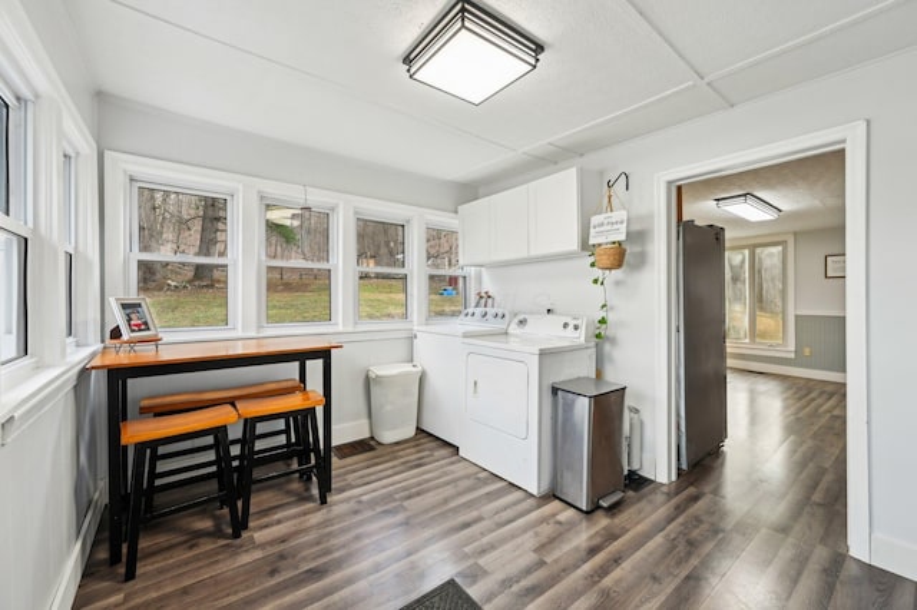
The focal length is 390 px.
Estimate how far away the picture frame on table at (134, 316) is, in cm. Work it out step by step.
Opposite edges: (109, 298), (159, 340)
True size ≈ 36.9 cm
Size in the image = √((159 - 109)² + (340 - 298)²) = 65 px
Depth = focal length × true size / size in the image = 390 × 36.9 / 65 = 221.4 cm
